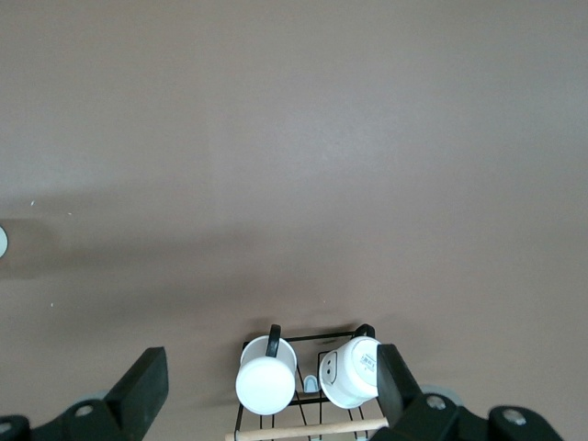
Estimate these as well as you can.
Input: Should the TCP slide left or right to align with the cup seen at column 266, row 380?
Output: Left
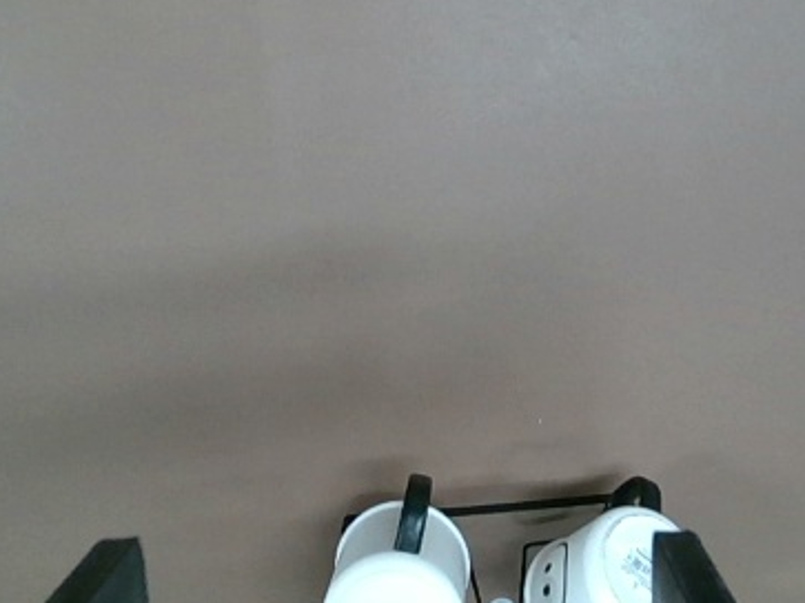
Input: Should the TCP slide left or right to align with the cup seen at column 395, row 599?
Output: Left
